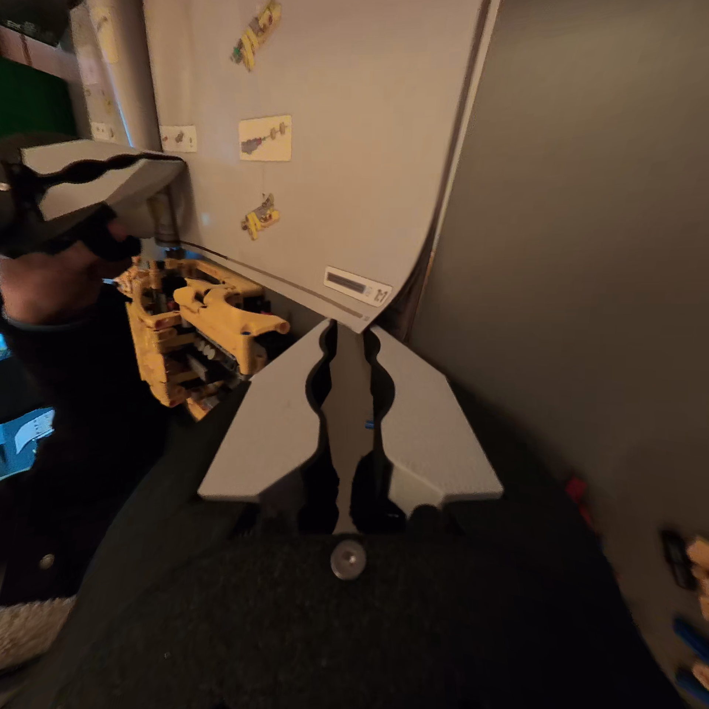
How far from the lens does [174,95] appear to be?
0.221 m

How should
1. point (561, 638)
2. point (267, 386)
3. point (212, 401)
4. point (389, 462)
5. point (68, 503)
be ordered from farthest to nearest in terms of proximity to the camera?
1. point (68, 503)
2. point (212, 401)
3. point (267, 386)
4. point (389, 462)
5. point (561, 638)

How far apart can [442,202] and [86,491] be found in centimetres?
56.5

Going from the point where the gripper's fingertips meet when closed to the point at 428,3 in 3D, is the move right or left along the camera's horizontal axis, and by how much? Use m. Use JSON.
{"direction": "right", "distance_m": 0.026}

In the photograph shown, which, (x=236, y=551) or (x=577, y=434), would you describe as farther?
(x=577, y=434)

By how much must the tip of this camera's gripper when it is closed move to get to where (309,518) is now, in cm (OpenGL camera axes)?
(-3.3, -14.0, -7.5)

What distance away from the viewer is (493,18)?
92mm

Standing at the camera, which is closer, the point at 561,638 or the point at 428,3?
the point at 561,638

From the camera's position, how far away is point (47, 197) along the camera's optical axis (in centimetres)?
21.0

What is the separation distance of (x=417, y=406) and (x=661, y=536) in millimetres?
90

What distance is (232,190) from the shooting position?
0.677ft

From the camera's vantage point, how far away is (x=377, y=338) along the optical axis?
11.8cm

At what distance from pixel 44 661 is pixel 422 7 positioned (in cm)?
18.9

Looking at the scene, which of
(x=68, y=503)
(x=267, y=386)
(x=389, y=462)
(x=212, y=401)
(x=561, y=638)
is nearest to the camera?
(x=561, y=638)

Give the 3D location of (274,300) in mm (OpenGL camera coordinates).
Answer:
(-56, 38, -210)

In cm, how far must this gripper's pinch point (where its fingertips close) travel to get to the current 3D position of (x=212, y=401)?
14.4

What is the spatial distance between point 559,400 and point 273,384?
100 mm

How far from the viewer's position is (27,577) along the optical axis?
0.327 m

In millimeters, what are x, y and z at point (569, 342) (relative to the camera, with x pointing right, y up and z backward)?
(73, 4, -100)

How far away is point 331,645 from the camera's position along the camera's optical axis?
0.134ft

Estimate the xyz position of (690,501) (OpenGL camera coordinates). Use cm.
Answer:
(10.1, -4.4, -8.9)

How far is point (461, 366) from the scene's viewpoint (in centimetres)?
12.9

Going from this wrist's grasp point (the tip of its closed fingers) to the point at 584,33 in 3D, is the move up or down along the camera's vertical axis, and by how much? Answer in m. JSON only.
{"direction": "up", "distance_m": 0.072}

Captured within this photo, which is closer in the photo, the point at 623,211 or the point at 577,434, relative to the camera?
the point at 623,211

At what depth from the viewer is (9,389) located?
3.416 feet

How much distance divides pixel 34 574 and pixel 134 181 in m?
0.436

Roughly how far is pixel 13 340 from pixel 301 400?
38.3 centimetres
